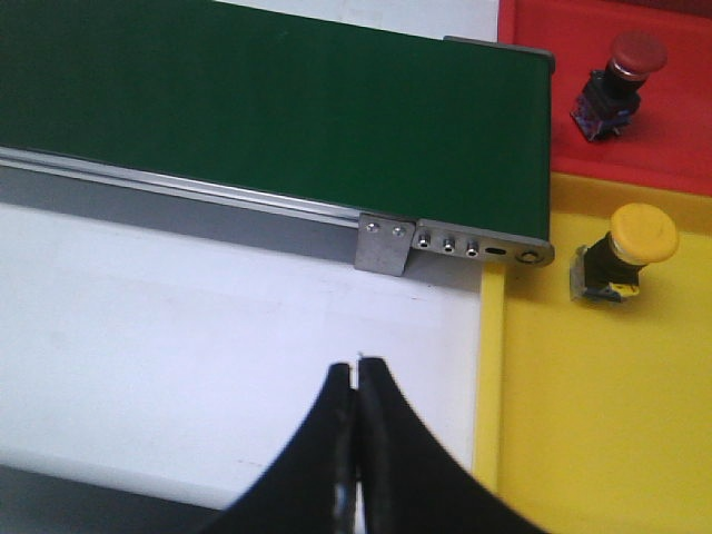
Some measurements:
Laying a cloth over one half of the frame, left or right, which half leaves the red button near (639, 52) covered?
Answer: Right
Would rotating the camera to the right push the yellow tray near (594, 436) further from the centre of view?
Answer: No
